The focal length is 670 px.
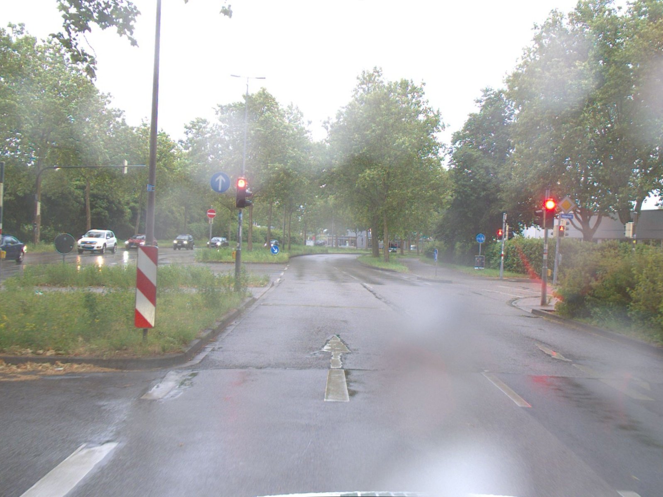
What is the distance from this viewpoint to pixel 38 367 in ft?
26.2

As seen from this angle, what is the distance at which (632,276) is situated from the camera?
13691 millimetres

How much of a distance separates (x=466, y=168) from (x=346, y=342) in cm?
4823

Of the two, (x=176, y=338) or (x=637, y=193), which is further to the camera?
(x=637, y=193)

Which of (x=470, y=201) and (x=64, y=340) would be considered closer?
(x=64, y=340)

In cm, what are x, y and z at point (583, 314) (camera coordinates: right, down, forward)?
(609, 151, 1594)

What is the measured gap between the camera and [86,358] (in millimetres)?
8303

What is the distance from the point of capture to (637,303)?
42.0ft

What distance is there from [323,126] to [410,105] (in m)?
9.39

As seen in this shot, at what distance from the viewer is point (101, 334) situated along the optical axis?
365 inches

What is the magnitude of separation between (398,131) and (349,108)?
20.4 feet

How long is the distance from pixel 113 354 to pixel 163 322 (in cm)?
236

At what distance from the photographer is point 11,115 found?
3545cm

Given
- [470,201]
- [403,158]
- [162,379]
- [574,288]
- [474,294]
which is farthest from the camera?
[470,201]

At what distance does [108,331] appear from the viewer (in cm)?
884

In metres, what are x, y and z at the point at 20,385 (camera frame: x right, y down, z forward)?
(-3.49, 1.46, 7.66)

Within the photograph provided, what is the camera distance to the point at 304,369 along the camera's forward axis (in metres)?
8.23

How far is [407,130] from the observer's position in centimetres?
5076

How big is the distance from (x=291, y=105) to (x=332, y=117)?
60.3 feet

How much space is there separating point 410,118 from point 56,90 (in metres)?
27.2

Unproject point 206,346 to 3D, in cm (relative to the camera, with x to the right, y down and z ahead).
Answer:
(-172, 129, 938)

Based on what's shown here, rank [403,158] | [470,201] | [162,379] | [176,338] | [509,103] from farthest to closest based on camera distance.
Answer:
[509,103] → [470,201] → [403,158] → [176,338] → [162,379]

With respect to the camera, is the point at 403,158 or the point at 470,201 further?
the point at 470,201
